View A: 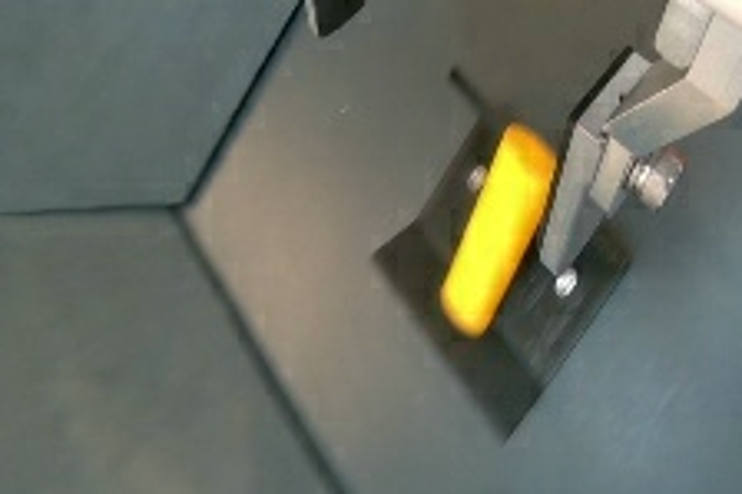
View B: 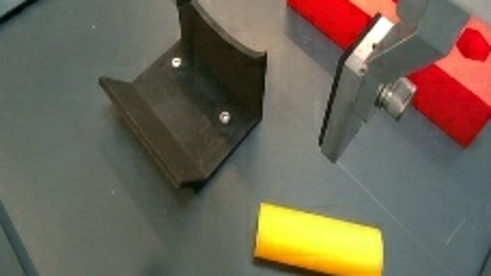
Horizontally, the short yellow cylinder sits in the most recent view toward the right.
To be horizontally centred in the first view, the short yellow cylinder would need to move left.
